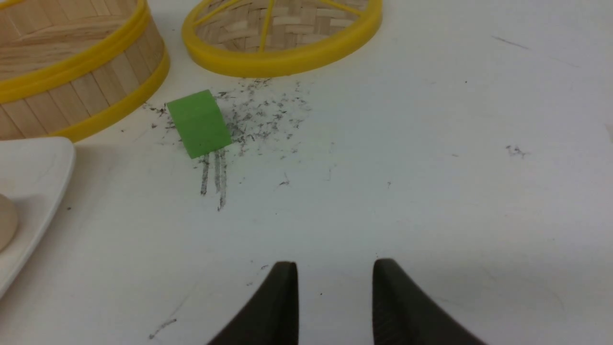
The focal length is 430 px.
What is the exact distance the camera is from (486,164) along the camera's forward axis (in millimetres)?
293

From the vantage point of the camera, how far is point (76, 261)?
280 mm

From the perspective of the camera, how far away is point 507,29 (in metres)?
0.41

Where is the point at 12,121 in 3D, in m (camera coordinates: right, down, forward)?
(-0.245, -0.048, 0.351)

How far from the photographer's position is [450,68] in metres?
0.38

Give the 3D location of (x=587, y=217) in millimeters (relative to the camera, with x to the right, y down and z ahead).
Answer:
(157, 21, 252)

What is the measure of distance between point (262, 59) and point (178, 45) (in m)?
0.14

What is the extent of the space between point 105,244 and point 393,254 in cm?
18.7

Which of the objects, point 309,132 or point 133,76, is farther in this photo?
point 133,76

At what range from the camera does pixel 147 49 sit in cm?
40.7

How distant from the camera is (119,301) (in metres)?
0.25

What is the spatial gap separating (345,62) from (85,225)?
261mm

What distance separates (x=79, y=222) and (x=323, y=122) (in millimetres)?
193

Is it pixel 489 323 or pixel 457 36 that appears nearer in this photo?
pixel 489 323

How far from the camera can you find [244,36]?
427mm

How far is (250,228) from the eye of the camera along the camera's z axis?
0.28 m

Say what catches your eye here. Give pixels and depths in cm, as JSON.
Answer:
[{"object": "cube", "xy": [199, 123], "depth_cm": 32.5}]

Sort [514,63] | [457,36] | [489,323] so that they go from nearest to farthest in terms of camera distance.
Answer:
[489,323]
[514,63]
[457,36]
